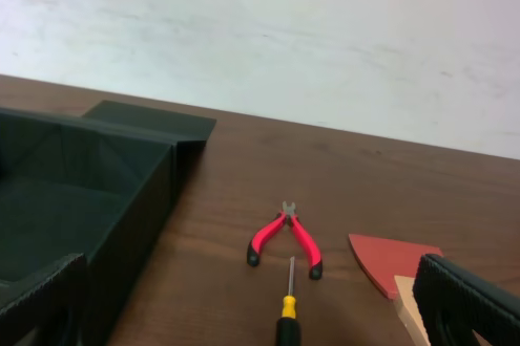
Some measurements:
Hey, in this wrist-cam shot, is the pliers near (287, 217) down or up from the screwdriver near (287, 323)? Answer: up
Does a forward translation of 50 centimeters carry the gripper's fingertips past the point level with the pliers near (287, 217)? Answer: Yes.
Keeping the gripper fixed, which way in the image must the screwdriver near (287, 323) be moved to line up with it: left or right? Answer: left
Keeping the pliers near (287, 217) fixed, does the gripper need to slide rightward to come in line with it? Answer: Yes.
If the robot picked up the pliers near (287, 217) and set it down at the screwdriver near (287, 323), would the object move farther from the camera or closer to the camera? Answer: closer
